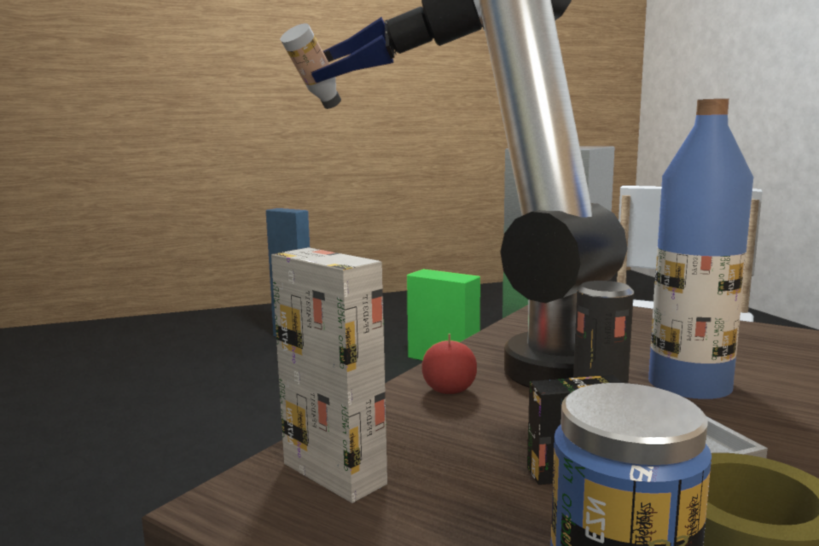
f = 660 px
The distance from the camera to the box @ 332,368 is 504 mm.
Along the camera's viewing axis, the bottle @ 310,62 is 954 mm out.
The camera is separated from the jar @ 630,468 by 316 mm.
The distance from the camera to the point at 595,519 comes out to 326 mm.
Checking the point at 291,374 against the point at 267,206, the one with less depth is the point at 291,374.
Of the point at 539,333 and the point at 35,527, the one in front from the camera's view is the point at 539,333.
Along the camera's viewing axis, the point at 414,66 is 4053 mm out.
